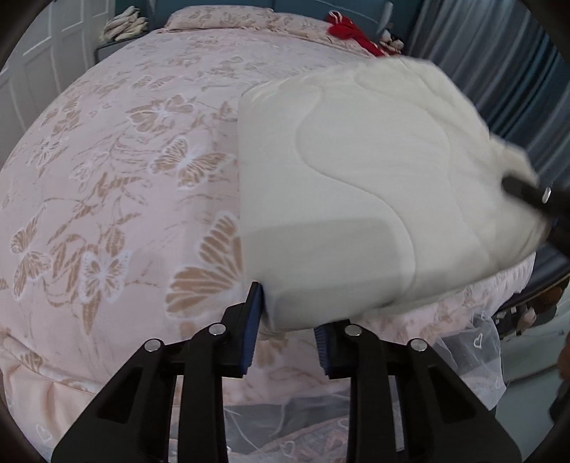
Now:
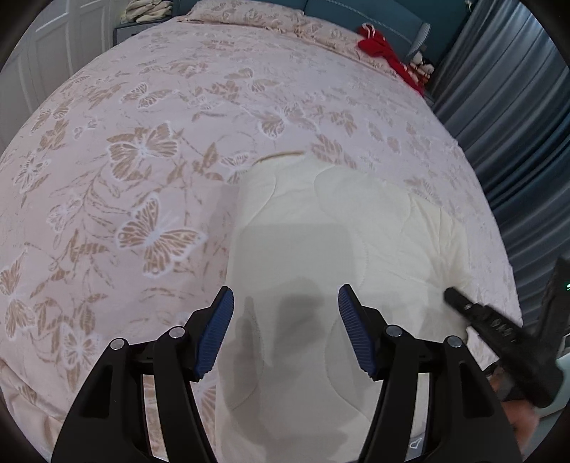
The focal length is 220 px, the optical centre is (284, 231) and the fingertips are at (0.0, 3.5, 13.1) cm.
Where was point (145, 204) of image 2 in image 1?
[173, 143]
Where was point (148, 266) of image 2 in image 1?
[183, 182]
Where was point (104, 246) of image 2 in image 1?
[136, 176]
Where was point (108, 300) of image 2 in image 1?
[140, 217]
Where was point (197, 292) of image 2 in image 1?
[233, 194]
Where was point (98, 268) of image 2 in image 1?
[130, 193]
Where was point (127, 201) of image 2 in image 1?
[155, 144]
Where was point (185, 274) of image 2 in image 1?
[221, 182]
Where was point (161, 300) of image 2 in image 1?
[198, 204]
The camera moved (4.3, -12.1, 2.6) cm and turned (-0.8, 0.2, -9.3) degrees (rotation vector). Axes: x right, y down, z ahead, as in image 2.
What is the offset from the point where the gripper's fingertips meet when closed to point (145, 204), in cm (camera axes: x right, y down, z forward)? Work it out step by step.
In image 1: (173, 143)
Lens distortion: too large to triangulate
Depth ≈ 24.5 cm
Right of the camera ≈ -18.3 cm
Down from the camera ≈ -3.5 cm
From the fingertips = (right, down, depth) − fingertips = (-18.3, -3.5, 24.5) − (0.0, 3.5, 13.1) = (-18.3, -7.0, 11.4) cm
Between the fingers? no
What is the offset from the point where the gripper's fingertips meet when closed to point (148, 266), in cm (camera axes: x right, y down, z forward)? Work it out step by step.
In image 1: (183, 182)
Lens distortion: too large to triangulate
Depth ≈ 21.2 cm
Right of the camera ≈ -15.4 cm
Down from the camera ≈ 4.0 cm
From the fingertips = (right, down, depth) − fingertips = (-15.4, 4.0, 21.2) − (0.0, 3.5, 13.1) = (-15.4, 0.5, 8.1) cm
Between the fingers? no
